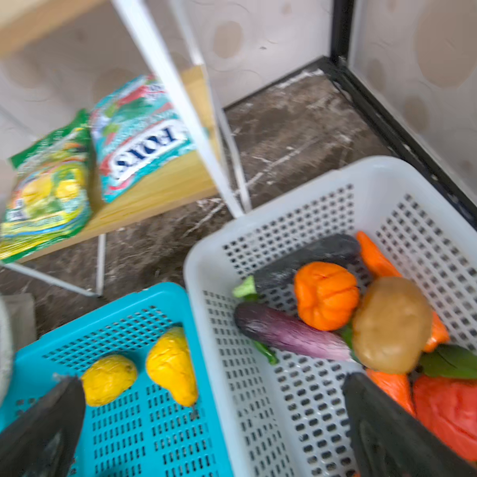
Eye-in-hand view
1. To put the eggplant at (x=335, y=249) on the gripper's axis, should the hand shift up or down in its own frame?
down
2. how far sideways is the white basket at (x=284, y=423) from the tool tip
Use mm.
right: 81
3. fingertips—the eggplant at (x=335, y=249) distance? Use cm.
27.6
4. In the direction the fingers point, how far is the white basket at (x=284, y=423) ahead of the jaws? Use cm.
11.7
